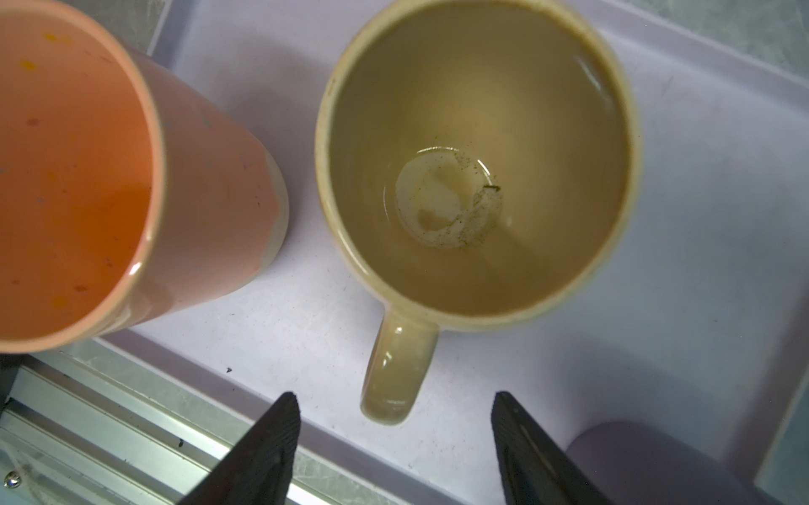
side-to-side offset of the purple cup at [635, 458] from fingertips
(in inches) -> Right 4.3 inches.
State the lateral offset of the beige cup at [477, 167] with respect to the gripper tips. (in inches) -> Right 1.6 inches.
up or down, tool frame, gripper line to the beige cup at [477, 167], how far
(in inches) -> Up 2.2 inches.
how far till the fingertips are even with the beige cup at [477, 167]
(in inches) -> 3.4 inches.
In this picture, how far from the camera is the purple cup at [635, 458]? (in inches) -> 5.2 inches.
